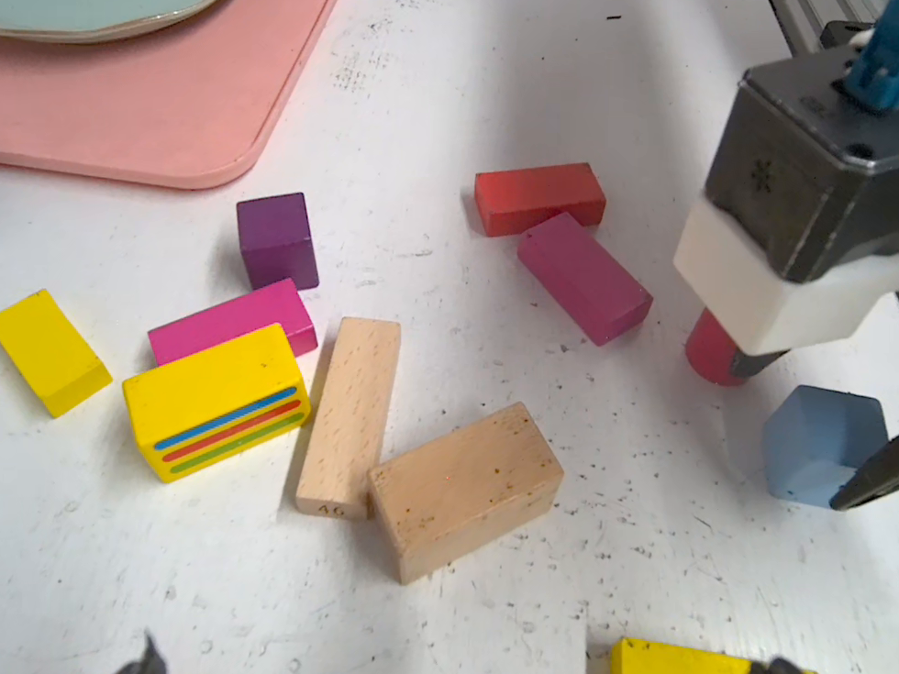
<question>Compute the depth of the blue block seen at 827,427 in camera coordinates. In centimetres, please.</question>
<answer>About 21.3 cm.</answer>
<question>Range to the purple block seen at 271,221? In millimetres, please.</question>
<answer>Looks like 265 mm.</answer>
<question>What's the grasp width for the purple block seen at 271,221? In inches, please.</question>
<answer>Around 1.1 in across.</answer>
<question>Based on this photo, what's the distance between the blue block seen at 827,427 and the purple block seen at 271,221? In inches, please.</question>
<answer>Straight line: 8.9 in.</answer>
